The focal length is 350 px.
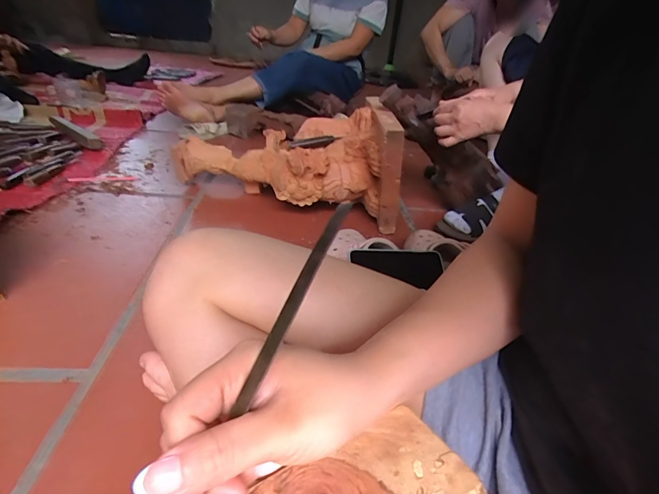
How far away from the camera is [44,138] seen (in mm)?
1046

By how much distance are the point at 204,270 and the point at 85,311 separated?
0.357 m

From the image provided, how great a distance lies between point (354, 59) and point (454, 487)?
6.168 ft

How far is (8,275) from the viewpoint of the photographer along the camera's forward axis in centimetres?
55.7

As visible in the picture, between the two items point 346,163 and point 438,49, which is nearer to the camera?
point 346,163

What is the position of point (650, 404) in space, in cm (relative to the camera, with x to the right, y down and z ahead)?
(15.0, 7.4, 16.5)

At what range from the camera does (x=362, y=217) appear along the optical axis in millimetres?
838

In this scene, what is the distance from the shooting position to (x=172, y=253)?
31.8 cm

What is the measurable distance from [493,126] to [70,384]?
2.633ft

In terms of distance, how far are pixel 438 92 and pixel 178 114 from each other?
128.0cm

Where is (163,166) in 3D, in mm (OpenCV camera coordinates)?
(-477, -232, 1010)

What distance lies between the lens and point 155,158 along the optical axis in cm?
106.0

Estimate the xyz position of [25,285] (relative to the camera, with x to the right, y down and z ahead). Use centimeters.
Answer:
(-48.0, 6.0, 55.5)

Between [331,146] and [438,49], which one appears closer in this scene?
[331,146]

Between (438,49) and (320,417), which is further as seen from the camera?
(438,49)

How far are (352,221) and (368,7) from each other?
1515mm

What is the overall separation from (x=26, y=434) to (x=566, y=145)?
57.0cm

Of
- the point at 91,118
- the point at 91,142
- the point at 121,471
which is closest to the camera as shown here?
the point at 121,471

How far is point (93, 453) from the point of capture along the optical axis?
35.6cm

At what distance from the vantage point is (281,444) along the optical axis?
0.159 m

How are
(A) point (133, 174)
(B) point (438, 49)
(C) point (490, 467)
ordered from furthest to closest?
1. (B) point (438, 49)
2. (A) point (133, 174)
3. (C) point (490, 467)

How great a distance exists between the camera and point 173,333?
287mm

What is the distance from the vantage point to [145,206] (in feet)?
2.654
